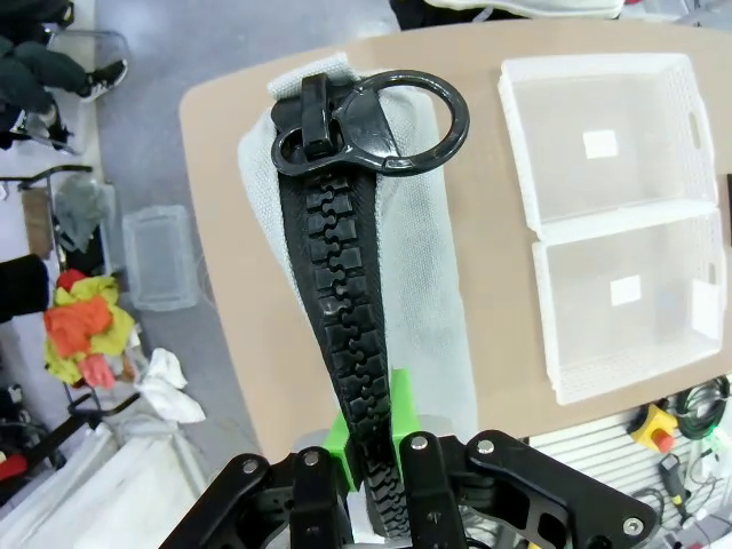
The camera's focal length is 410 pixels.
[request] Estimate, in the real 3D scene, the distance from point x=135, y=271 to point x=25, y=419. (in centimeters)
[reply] 136.5 cm
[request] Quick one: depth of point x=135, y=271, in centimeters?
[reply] 146.8 cm
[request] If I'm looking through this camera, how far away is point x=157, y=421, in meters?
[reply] 1.599 m
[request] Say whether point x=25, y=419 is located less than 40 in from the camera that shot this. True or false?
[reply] false
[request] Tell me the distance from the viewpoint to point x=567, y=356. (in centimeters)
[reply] 53.8 cm
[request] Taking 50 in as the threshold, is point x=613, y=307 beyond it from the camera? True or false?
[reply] false
